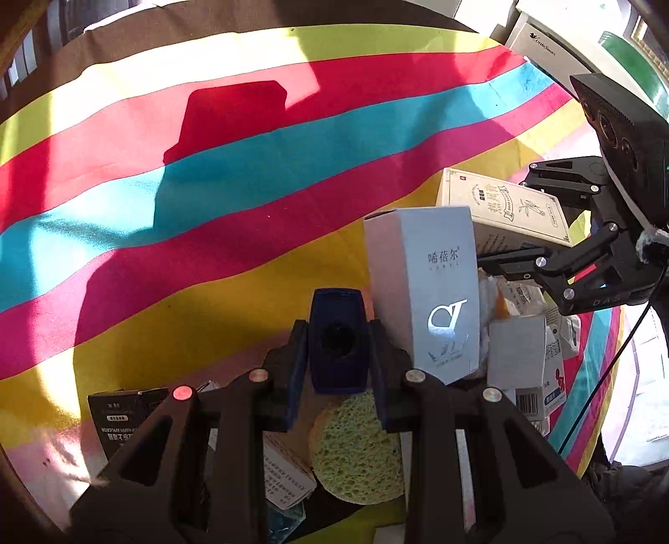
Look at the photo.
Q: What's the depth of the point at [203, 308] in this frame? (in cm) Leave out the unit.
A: 16
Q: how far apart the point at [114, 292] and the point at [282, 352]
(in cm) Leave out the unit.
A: 15
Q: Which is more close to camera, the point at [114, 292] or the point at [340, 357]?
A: point at [340, 357]
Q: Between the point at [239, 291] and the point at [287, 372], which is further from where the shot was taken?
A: point at [239, 291]
